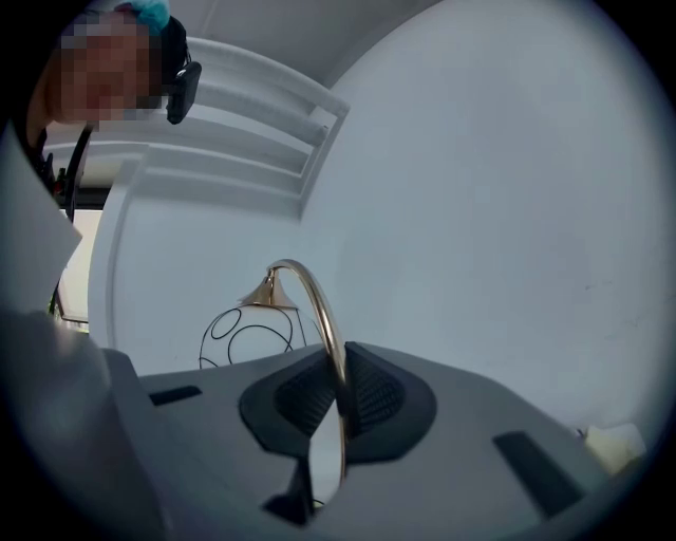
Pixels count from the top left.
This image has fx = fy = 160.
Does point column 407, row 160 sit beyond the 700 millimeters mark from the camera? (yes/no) No.
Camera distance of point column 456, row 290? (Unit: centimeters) Approximately 29.5 centimeters.
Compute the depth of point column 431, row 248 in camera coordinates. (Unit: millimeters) About 341 millimeters from the camera.
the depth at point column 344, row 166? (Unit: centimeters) Close to 58.2 centimeters.
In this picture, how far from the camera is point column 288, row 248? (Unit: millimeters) About 885 millimeters from the camera.
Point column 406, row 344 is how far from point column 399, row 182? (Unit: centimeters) Just about 44.5 centimeters.
